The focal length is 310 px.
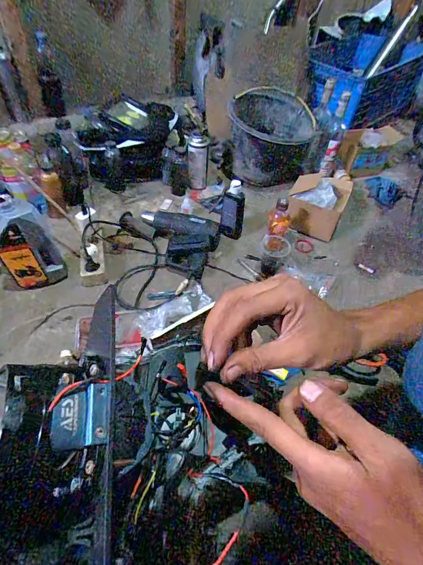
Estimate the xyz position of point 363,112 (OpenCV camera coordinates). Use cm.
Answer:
(61.8, -69.0, 128.0)

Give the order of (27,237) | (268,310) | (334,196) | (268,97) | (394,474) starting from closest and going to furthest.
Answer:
(394,474)
(268,310)
(27,237)
(334,196)
(268,97)

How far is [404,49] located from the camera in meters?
1.388

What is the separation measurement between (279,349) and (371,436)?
84mm

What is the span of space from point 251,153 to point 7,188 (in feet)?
2.373

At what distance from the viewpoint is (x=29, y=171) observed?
839mm

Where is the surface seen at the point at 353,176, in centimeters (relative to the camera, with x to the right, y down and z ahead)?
(48.5, -36.3, 107.7)

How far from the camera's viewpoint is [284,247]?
842 millimetres

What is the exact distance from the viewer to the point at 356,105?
122.2 centimetres

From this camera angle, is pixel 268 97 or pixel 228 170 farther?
pixel 228 170

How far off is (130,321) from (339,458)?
55.4 cm

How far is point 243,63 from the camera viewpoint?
3.220 ft

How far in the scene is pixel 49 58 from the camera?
1.007 metres

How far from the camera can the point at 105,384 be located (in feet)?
0.620

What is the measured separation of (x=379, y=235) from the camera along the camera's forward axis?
0.937 m

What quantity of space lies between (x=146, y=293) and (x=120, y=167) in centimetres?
48.5

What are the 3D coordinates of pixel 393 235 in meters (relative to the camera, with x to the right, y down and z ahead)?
(0.540, -0.141, 0.936)

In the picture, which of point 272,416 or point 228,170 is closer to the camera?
point 272,416

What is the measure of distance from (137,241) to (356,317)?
0.673m

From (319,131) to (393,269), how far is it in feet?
1.585

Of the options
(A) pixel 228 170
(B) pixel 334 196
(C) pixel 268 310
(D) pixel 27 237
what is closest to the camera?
(C) pixel 268 310

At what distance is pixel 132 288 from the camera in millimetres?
757

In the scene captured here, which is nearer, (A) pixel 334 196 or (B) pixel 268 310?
(B) pixel 268 310
